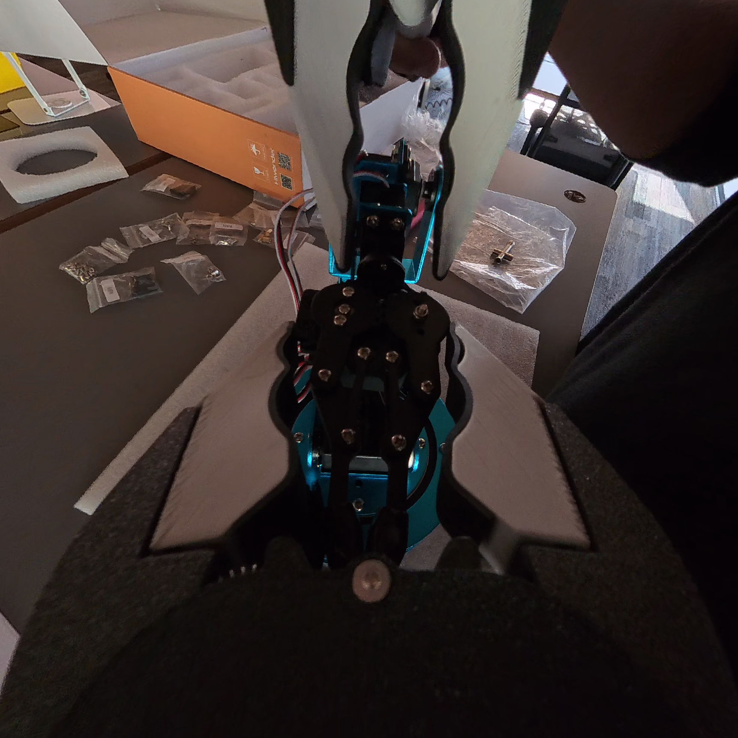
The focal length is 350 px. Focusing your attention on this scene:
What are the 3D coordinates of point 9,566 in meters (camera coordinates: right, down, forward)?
(-0.218, 0.119, 0.219)

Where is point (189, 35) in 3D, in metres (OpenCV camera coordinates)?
(-0.290, -0.542, 0.547)

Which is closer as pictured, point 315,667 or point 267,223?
point 315,667

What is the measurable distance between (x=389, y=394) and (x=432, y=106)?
32.99 inches

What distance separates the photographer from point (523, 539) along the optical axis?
62mm

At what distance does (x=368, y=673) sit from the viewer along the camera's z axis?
0.145ft

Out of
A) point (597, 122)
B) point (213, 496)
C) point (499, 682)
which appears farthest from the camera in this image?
point (597, 122)

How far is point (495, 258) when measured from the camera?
1.405ft

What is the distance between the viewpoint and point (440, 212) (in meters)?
0.125

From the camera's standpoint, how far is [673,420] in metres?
0.185

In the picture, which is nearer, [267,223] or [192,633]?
[192,633]

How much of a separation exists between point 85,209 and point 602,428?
56.0 centimetres

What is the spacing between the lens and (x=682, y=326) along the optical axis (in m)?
0.198

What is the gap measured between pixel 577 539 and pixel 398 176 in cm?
16.3

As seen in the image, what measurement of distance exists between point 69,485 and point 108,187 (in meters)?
0.374

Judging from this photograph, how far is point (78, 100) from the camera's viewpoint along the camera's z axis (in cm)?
101.7

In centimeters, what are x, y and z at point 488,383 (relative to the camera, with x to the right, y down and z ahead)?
(3.4, 0.4, 9.8)

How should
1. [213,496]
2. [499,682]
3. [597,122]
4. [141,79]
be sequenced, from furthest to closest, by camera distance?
[141,79], [597,122], [213,496], [499,682]

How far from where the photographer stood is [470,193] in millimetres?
123

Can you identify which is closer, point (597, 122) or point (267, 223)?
point (597, 122)

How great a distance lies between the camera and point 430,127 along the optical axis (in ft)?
1.827

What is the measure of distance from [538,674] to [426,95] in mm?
904

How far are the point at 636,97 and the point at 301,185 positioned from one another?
32.2cm
